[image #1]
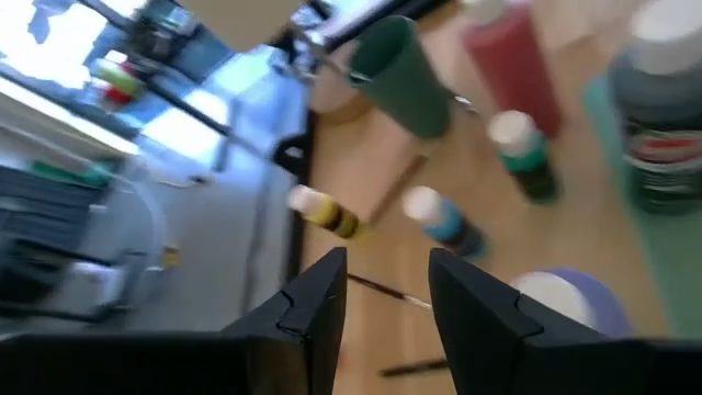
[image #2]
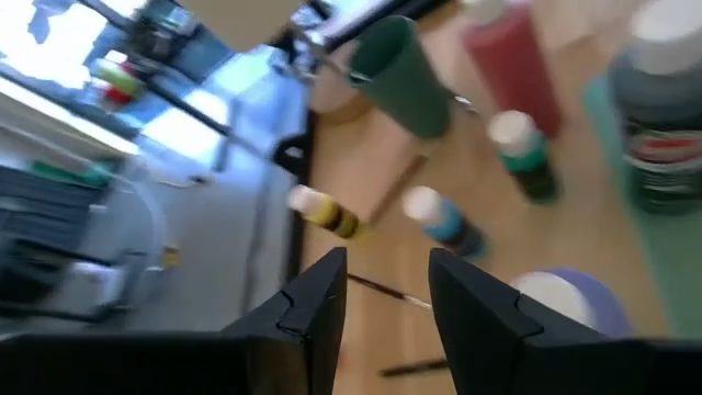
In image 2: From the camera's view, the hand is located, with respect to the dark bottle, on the left.
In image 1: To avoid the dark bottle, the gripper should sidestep left.
